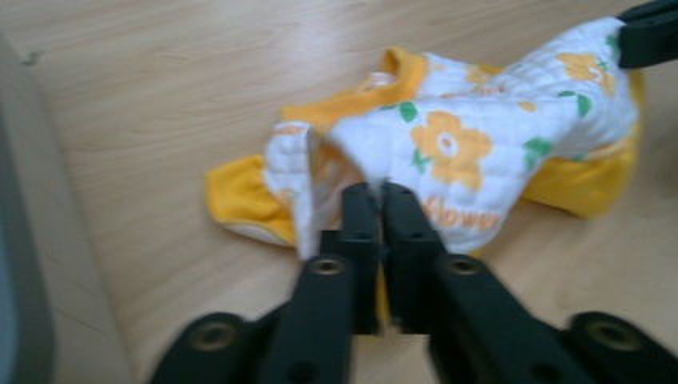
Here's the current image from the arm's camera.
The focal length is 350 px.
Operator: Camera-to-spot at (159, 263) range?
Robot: 175 millimeters
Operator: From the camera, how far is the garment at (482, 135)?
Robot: 130 millimeters
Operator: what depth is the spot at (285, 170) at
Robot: 189 millimeters
